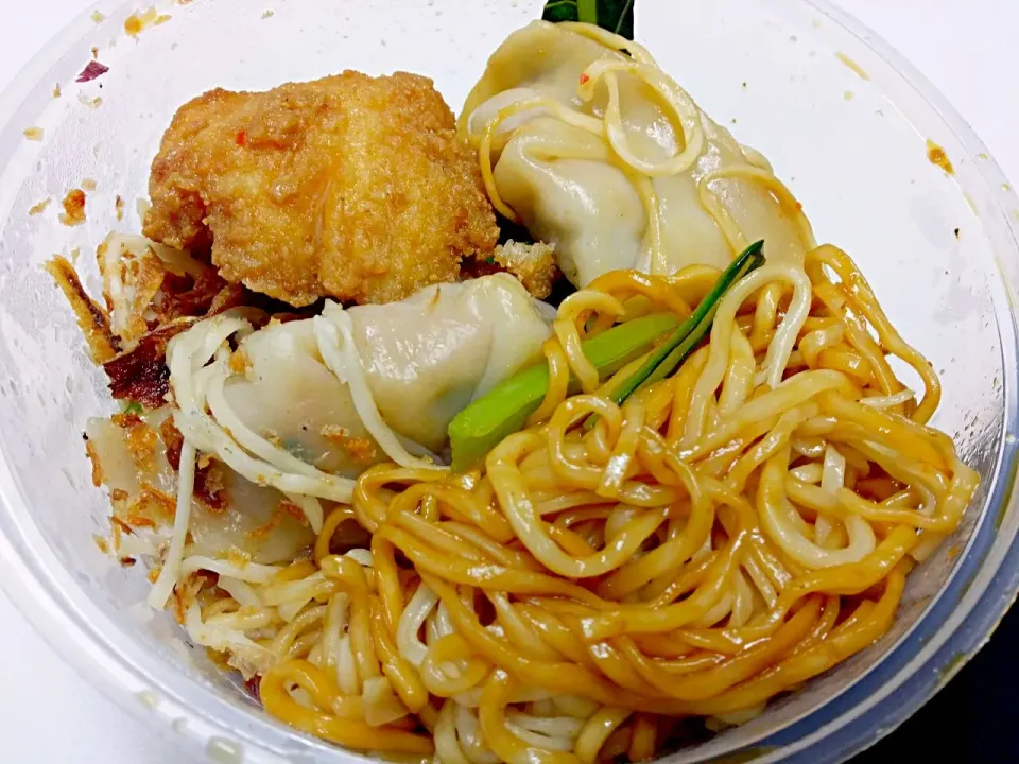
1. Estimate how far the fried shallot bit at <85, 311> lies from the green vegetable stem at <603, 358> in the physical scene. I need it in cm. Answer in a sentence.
Taking depth into account, the green vegetable stem at <603, 358> and the fried shallot bit at <85, 311> are 7.8 centimeters apart.
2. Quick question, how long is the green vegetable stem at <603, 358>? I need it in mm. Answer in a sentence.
Lengthwise, the green vegetable stem at <603, 358> comes in at around 49 millimeters.
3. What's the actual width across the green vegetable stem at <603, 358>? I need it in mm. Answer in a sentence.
The width of the green vegetable stem at <603, 358> is 9 millimeters.
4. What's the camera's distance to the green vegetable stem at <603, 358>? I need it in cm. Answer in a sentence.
From the viewpoint of this photo, the green vegetable stem at <603, 358> is 15.9 centimeters away.
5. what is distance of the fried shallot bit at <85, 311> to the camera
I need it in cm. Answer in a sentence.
Seen from the camera, the fried shallot bit at <85, 311> lies at a depth of 17.3 centimeters.
